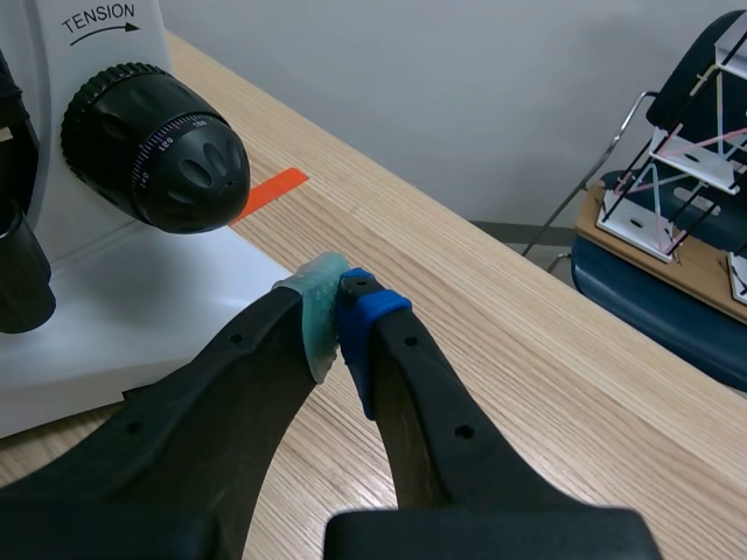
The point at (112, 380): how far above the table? 1.4 in
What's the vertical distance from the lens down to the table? 9.7 in
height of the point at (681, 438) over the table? 0.0 in
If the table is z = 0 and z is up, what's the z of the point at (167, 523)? 7.6 in
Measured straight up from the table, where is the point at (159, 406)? 6.9 in
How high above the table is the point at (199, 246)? 2.3 in
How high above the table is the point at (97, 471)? 7.1 in
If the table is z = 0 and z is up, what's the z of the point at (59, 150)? 4.9 in
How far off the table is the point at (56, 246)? 3.2 in
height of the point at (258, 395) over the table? 6.3 in
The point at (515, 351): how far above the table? 0.0 in
